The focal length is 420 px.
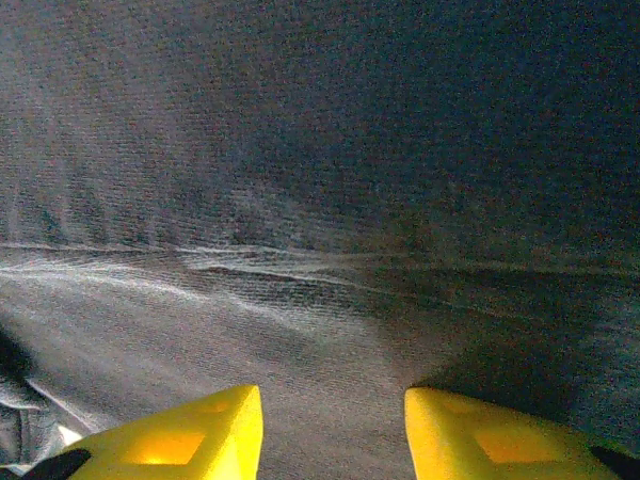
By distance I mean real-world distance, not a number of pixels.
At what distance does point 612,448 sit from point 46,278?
15.1 cm

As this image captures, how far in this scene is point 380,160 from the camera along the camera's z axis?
0.063 m

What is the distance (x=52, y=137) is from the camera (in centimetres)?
9.6

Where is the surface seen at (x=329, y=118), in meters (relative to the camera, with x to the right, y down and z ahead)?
(0.001, -0.019, 0.065)

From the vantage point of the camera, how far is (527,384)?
2.86 inches

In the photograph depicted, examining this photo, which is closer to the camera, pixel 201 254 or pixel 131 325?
pixel 201 254

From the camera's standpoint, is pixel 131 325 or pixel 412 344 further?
pixel 131 325

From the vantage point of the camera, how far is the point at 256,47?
0.211 feet

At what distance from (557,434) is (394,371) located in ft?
0.105

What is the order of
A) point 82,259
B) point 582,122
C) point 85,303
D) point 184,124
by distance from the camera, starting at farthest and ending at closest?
point 85,303 → point 82,259 → point 184,124 → point 582,122

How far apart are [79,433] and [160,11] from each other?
0.185 metres

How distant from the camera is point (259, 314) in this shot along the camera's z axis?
0.092m

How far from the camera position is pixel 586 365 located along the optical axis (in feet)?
0.217

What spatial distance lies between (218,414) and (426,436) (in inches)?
1.56

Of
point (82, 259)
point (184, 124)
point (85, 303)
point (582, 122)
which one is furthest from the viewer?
point (85, 303)

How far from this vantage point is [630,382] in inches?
2.53

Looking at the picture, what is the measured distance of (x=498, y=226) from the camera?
5.9 cm

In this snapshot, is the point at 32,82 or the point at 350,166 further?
the point at 32,82

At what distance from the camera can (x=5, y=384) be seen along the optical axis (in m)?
0.176

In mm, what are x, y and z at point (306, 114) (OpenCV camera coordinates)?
(-2, -20, 66)

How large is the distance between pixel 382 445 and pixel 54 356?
13.0cm

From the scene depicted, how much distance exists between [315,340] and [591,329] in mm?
53

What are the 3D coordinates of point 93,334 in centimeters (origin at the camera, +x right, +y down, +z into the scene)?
(-7.5, 3.1, 13.8)
